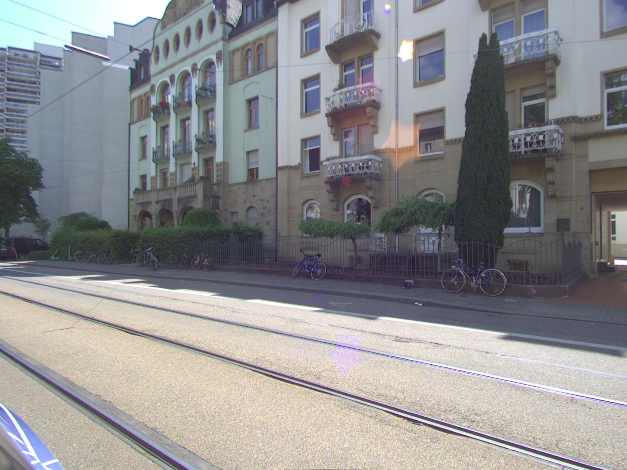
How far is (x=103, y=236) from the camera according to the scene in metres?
26.6

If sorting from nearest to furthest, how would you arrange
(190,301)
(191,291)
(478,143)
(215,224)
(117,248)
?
1. (190,301)
2. (478,143)
3. (191,291)
4. (215,224)
5. (117,248)

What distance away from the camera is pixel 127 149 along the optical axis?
42.8 meters

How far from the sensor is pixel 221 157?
27288 mm

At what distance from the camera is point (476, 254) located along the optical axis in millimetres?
11161

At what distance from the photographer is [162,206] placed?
2919 centimetres

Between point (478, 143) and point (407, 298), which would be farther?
point (478, 143)

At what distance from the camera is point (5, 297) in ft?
36.2

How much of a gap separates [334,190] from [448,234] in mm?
7400

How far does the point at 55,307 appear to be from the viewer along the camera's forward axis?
9.29 metres

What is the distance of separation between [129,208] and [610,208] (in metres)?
37.6

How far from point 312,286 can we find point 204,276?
599 centimetres

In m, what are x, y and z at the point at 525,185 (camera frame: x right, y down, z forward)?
(8.65, -1.96, 15.60)

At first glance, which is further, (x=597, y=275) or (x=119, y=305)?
(x=597, y=275)

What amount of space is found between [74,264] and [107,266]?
15.4 ft

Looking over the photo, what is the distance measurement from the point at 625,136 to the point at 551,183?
263cm

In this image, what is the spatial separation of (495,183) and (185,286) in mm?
10331

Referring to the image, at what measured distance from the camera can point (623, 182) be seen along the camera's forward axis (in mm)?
13719

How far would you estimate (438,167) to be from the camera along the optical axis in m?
17.7

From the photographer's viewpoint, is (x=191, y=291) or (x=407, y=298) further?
(x=191, y=291)

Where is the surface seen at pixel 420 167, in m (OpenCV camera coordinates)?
(5.07, -3.12, 18.29)

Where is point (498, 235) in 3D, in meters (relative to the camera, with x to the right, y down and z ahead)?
(5.31, 0.03, 11.00)

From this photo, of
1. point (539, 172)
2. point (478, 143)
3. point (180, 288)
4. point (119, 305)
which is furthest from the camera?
point (539, 172)
